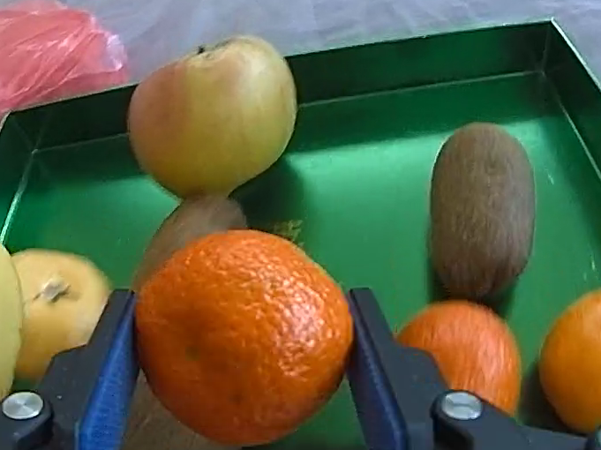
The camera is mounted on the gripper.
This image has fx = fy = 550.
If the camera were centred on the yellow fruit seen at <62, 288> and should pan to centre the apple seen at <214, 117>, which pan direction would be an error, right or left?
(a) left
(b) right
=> (a) left
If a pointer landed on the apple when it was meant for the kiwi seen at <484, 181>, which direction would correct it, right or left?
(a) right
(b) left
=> (a) right
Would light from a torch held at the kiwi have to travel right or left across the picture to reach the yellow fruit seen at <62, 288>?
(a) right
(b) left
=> (b) left
